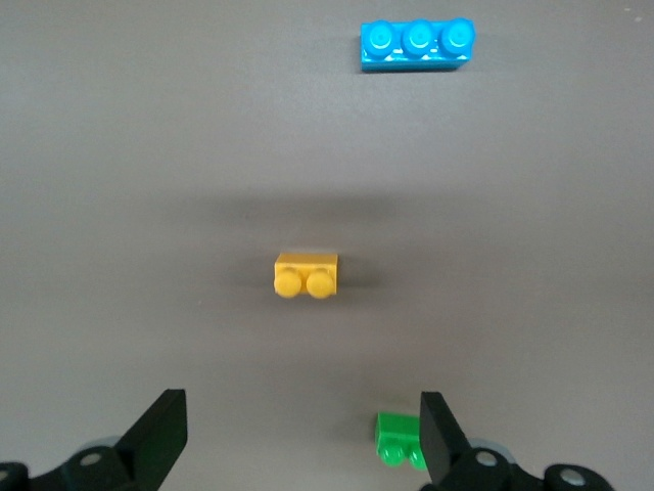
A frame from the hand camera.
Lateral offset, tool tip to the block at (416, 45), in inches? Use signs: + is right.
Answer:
+3.2
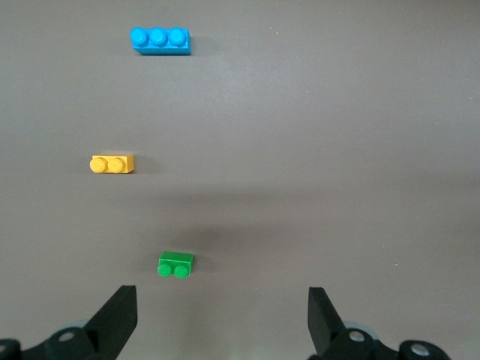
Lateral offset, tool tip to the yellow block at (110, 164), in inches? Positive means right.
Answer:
-8.8
